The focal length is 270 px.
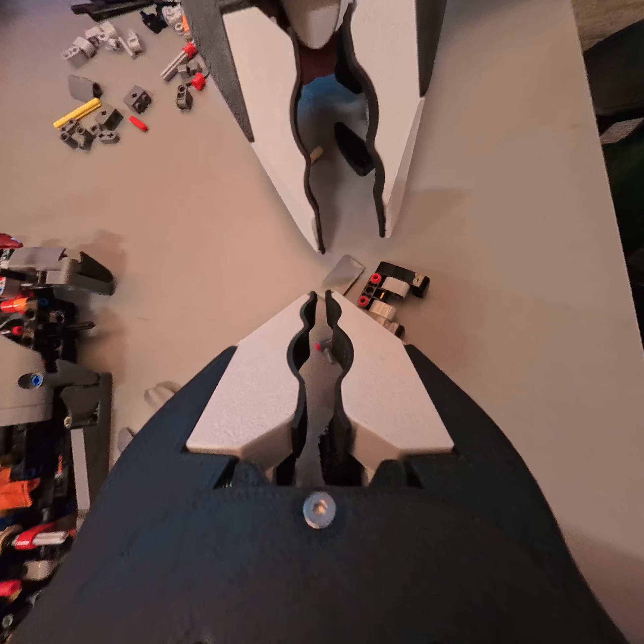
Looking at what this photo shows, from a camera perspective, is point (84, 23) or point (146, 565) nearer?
point (146, 565)

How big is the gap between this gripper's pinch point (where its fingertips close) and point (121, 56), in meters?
0.27

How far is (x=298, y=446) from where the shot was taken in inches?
2.96

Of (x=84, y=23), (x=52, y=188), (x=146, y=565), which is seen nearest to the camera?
(x=146, y=565)

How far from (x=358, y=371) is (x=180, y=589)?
0.06 metres

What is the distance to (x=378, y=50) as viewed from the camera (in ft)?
0.35

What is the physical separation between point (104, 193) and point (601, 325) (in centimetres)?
33.6

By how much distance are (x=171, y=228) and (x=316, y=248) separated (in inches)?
4.26

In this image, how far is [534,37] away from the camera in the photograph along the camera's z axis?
0.19 metres

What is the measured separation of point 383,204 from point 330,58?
0.293ft

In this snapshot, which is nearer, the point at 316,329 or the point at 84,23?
the point at 316,329

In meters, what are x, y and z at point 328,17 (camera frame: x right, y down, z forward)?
(0.003, -0.138, 0.122)

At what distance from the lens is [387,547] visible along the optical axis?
45mm

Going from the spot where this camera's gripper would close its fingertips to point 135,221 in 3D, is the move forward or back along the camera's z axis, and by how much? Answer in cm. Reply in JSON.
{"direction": "forward", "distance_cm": 4.1}

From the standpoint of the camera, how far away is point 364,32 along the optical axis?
0.10 meters

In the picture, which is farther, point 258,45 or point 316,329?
point 316,329

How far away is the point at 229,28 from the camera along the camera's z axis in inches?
4.07

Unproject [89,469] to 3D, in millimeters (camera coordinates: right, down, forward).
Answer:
(-132, 84, 153)

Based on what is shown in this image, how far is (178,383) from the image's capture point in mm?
170

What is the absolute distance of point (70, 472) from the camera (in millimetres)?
158

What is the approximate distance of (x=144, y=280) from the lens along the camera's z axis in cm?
18.4

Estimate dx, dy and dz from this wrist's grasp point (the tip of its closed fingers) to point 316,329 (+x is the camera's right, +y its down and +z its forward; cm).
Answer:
(-0.4, 2.0, 1.6)

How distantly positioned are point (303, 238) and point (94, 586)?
169mm

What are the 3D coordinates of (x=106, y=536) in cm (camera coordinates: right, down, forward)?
(-3.9, 3.9, 4.9)

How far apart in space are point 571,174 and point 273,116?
0.18 meters

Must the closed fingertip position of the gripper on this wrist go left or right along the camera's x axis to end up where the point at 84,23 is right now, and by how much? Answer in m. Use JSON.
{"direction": "left", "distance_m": 0.202}

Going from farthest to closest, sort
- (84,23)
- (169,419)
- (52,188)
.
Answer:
(84,23) → (52,188) → (169,419)
